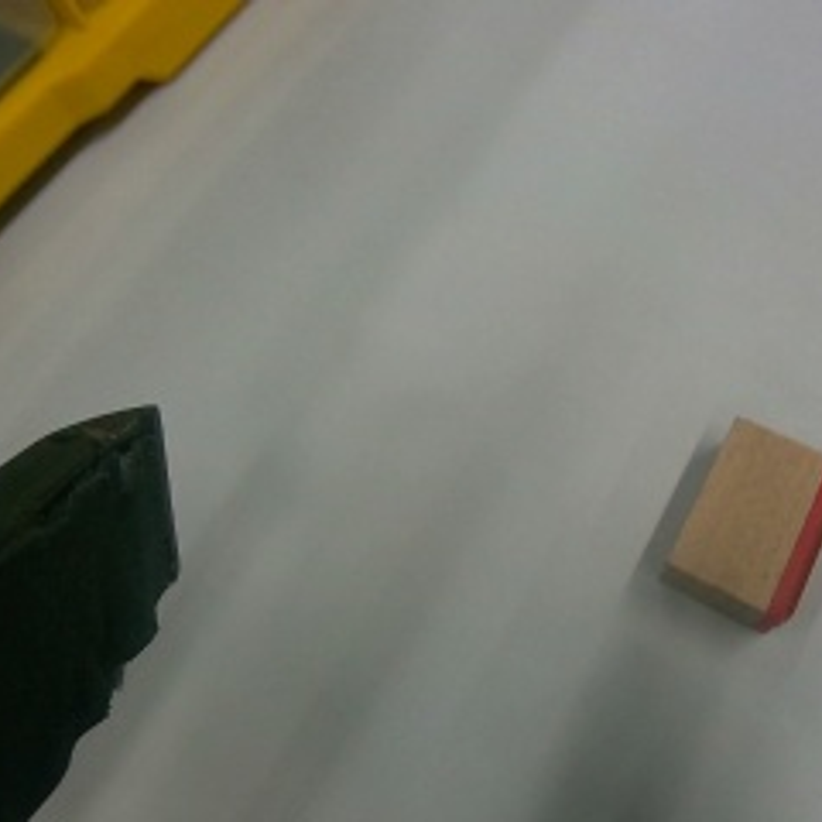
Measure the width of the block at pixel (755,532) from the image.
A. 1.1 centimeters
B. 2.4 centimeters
B.
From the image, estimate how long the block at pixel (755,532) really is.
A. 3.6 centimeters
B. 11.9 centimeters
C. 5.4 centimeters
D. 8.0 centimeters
A.
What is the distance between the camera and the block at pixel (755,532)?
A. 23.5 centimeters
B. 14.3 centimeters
B.
